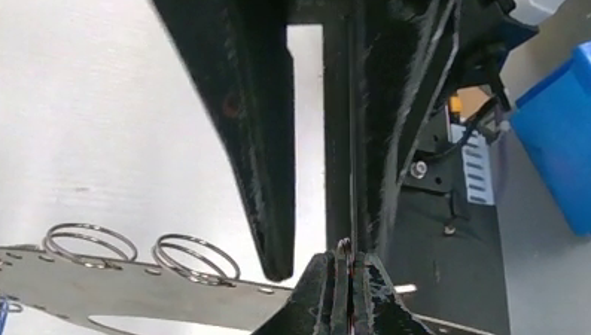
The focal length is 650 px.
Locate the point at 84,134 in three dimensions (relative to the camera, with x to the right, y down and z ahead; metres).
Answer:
(-0.137, -0.021, 0.440)

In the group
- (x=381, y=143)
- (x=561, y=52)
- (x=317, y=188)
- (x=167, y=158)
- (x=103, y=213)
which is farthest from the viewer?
(x=561, y=52)

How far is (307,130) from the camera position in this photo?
50.7 centimetres

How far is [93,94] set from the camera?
17.82 inches

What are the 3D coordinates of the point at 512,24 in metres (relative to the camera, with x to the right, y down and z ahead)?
(0.153, -0.101, 0.445)

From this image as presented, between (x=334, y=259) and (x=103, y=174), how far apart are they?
324 millimetres

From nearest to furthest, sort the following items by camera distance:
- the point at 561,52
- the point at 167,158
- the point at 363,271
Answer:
the point at 363,271 < the point at 167,158 < the point at 561,52

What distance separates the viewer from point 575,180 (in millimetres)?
549

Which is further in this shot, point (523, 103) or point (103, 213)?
point (523, 103)

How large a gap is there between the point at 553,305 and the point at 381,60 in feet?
1.504

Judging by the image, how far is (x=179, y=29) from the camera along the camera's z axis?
0.147m

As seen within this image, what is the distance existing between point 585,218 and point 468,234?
0.121 metres

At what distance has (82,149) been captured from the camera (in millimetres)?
435

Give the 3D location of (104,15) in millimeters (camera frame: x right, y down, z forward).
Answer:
(-135, -109, 482)

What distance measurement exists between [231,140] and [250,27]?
27mm

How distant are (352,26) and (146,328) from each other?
0.309 m

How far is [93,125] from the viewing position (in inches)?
17.47

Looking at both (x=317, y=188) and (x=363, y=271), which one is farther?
(x=317, y=188)

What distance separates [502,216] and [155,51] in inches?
12.38

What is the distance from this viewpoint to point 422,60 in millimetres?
146

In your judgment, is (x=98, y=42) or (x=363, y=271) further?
(x=98, y=42)

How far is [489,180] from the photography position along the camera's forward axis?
0.557 metres

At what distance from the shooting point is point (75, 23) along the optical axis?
471mm
